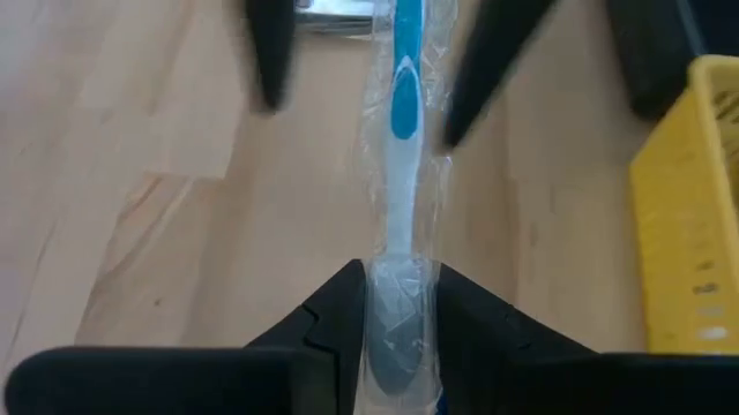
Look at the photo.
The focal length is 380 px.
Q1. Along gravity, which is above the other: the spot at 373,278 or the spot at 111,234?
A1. spot at 373,278

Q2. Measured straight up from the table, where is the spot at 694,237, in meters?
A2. 0.041

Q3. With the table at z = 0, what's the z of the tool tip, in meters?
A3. 0.057

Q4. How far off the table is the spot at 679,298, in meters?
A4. 0.027

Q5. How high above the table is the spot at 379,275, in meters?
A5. 0.065

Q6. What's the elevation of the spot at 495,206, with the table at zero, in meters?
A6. 0.000

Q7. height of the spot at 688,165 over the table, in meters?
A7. 0.045

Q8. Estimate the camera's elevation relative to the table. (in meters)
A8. 0.166

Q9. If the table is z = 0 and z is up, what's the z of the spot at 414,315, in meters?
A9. 0.062

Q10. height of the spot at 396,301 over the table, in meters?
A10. 0.063

